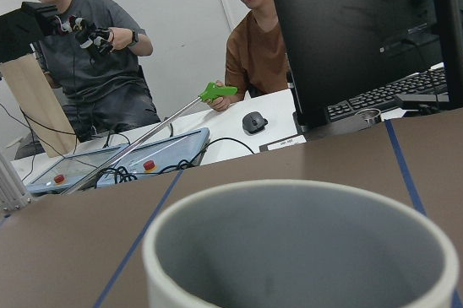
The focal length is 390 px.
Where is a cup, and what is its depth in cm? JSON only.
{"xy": [266, 258], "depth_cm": 15.7}
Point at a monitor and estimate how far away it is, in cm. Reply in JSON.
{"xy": [364, 7], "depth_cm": 70.2}
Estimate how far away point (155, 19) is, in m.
2.572
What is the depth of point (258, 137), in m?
1.082
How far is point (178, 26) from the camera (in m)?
2.577
